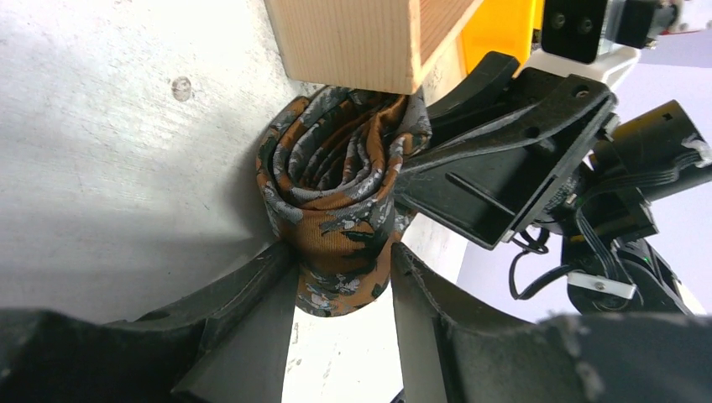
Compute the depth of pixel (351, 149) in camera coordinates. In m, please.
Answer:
Around 0.138 metres.
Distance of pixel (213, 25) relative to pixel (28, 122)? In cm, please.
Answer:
Best guess: 5.6 centimetres.
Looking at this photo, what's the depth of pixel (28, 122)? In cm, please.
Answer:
About 7.5 centimetres.
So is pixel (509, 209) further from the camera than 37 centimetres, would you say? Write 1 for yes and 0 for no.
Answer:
0
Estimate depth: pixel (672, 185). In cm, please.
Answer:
Maybe 23.0 centimetres.
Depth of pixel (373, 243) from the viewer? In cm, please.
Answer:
13.8 centimetres from the camera.
